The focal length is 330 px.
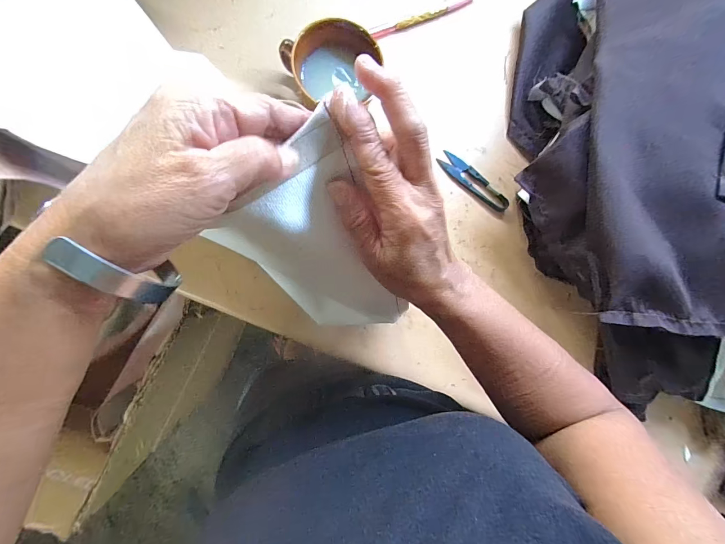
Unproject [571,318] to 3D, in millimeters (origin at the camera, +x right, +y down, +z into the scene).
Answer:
(251, 56, 400)

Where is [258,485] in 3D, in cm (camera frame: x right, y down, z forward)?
(-6.4, 13.1, 20.4)

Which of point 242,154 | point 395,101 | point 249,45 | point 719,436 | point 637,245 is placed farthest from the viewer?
point 719,436

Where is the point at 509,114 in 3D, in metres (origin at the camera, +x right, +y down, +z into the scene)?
(0.177, -0.190, 0.400)

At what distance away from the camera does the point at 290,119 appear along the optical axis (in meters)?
0.161

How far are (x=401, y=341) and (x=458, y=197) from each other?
0.595 ft

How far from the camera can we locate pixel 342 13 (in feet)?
1.253

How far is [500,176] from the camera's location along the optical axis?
15.81 inches

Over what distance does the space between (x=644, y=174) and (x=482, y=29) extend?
25.9cm

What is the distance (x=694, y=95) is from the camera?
282 millimetres

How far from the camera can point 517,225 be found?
393mm

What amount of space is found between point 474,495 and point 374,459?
2.37 inches

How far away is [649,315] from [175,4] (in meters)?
0.553

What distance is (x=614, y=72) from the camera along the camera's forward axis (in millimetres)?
294

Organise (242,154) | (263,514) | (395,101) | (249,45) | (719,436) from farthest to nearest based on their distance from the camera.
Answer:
(719,436) → (249,45) → (263,514) → (395,101) → (242,154)

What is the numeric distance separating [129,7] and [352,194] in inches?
12.00

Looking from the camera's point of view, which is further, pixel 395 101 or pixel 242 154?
pixel 395 101

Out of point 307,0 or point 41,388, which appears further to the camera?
point 307,0

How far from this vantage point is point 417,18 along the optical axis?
1.267ft

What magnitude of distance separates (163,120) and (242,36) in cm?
32.4

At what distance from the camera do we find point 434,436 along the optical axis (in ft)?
0.726

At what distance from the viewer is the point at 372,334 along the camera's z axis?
1.210 ft

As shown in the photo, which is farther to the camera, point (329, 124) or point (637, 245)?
point (637, 245)
